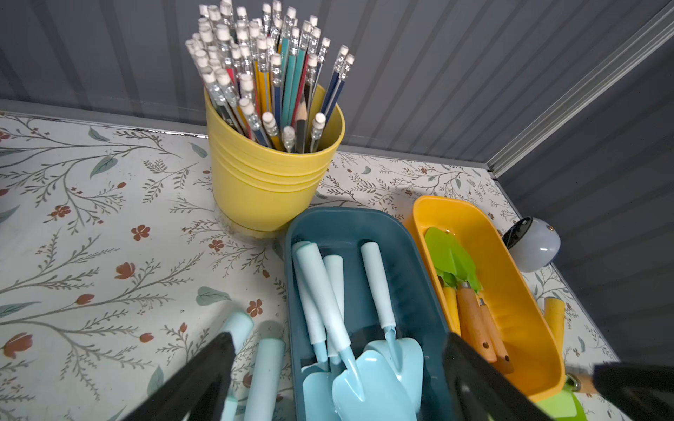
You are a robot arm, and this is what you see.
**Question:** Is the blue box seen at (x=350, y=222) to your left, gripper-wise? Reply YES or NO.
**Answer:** NO

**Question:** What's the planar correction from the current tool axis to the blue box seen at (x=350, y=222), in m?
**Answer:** right by 0.018 / down by 0.065

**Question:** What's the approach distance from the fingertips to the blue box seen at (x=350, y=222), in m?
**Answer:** 0.206

